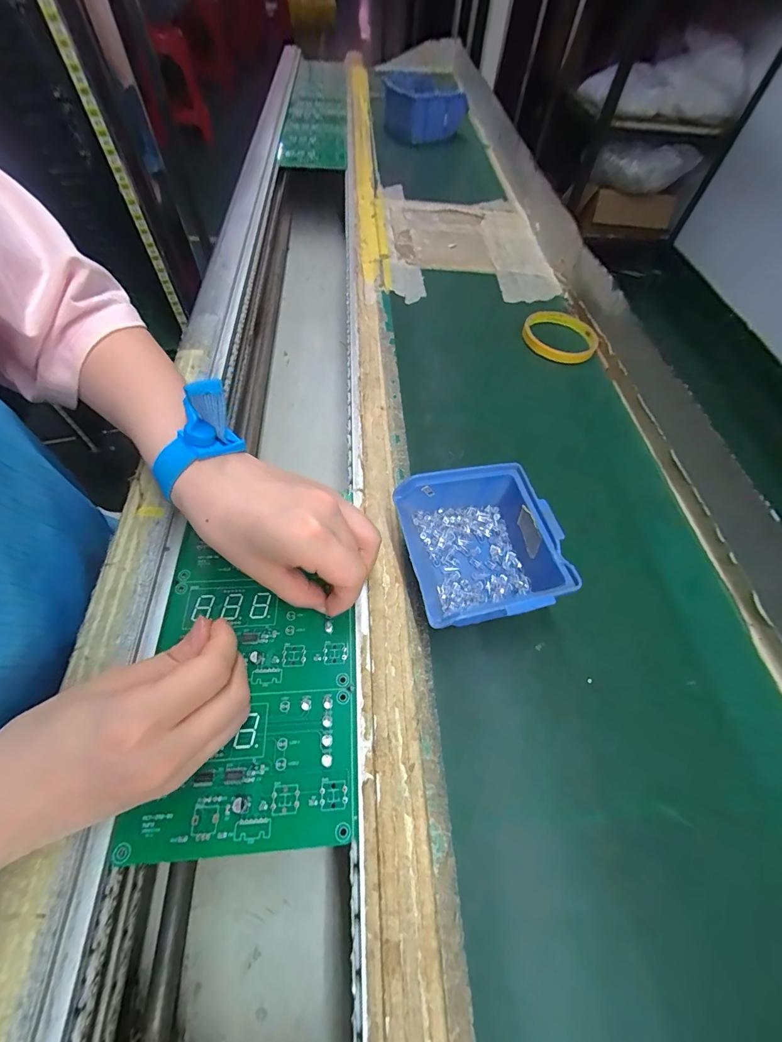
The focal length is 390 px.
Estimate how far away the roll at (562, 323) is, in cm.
45.4
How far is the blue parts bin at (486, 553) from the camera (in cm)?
27.1
